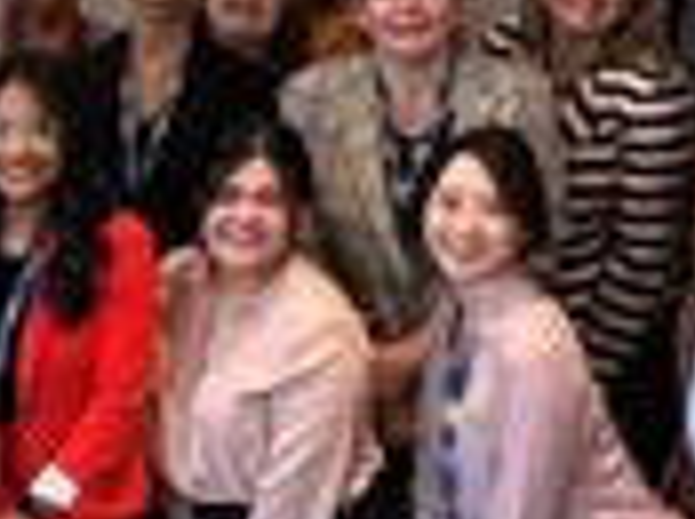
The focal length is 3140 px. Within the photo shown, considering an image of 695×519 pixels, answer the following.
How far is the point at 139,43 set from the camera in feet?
14.4

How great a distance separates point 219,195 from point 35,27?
1.11 m

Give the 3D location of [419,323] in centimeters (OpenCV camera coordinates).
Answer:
(9, 8, 409)

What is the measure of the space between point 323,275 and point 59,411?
0.35 metres

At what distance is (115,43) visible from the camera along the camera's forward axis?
4441 millimetres

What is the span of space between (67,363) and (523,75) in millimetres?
730

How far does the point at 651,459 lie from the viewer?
13.4ft

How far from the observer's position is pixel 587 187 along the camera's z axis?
13.2 feet

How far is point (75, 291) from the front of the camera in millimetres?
3785

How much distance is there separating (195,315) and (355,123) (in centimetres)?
37

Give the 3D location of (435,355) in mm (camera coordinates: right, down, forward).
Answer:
(98, 111, 3763)

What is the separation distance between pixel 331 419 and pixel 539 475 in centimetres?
28

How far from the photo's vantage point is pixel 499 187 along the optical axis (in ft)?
11.8

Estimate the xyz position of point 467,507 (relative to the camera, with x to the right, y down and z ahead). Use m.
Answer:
(0.13, 0.28, 3.71)

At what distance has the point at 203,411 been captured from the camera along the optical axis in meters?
3.85

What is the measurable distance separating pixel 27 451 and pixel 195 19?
82cm

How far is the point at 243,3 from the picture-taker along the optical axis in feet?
14.5

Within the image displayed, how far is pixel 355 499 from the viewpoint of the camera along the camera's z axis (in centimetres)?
391
